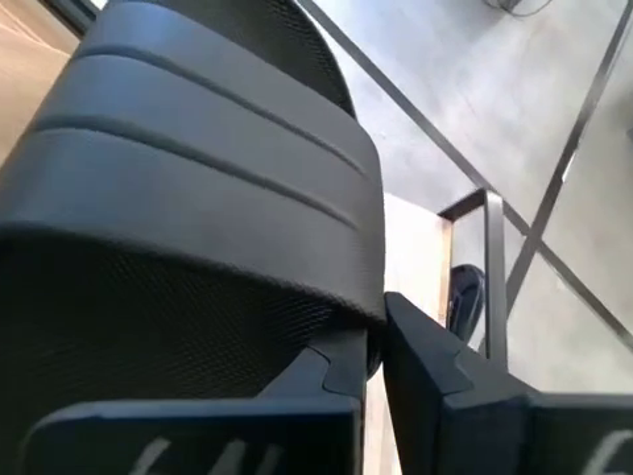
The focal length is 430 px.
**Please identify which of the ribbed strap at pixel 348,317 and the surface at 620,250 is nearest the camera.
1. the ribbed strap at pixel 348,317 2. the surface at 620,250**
1.

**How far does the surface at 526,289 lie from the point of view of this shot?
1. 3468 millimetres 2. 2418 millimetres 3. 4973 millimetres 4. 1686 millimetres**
4.

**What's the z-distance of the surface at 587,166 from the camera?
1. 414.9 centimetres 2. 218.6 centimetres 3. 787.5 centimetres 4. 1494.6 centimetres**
2.

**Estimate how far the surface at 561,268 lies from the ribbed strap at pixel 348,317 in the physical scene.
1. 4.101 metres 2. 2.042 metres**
2.

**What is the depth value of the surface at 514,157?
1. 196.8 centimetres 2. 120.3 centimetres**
1.

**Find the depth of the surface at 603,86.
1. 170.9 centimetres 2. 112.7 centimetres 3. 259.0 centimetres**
3.

